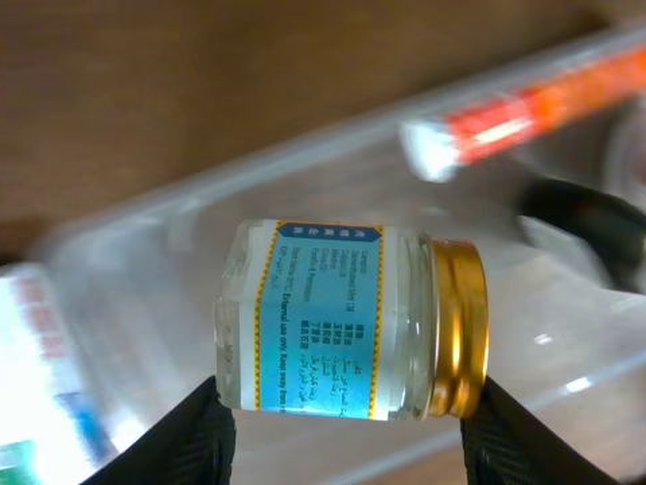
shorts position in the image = Not visible.
spatial distance the container seen at <230, 175> to point <617, 422> = 13.0 inches.
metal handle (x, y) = Metal handle not visible.
